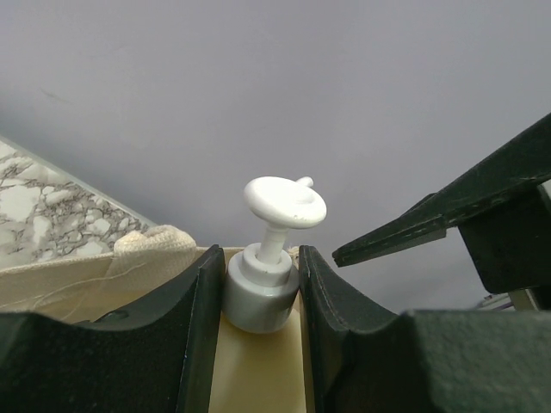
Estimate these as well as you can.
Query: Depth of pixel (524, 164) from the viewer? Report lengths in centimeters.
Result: 12.4 centimeters
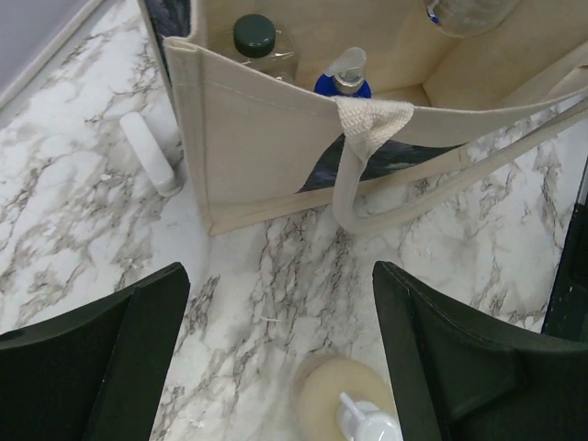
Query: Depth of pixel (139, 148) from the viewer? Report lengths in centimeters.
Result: 41.3 centimeters
